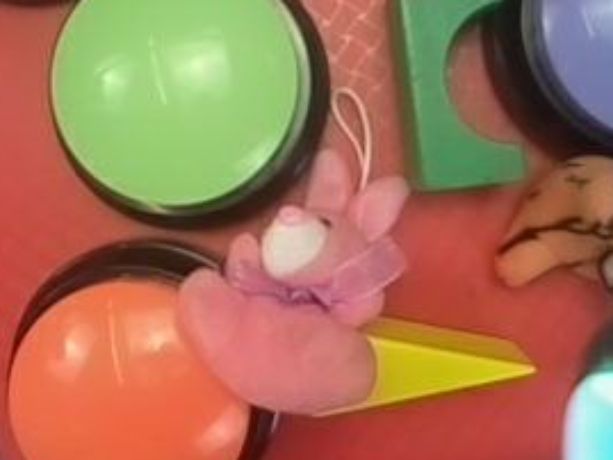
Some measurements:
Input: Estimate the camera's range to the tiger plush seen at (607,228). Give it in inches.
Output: 7.6 in
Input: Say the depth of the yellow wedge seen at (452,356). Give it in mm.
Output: 210 mm
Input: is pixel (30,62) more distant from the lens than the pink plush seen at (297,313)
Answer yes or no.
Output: yes
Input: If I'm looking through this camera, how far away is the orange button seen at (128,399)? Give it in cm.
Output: 20.7 cm
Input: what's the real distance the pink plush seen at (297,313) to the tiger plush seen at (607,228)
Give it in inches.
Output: 3.3 in
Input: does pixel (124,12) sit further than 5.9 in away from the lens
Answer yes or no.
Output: yes
